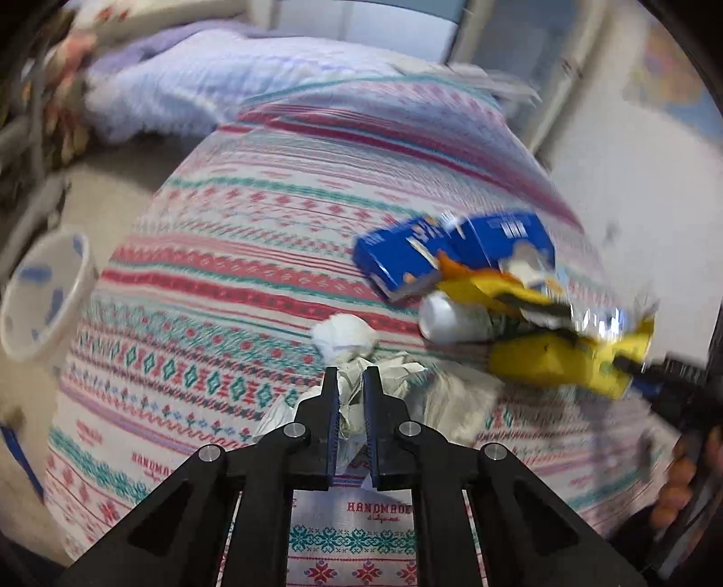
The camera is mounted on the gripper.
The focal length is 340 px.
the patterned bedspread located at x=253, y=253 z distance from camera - 23 cm
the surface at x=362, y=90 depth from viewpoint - 32 cm
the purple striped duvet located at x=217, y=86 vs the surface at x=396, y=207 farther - the purple striped duvet located at x=217, y=86
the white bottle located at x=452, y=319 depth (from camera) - 19 cm
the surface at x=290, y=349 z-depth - 19 cm
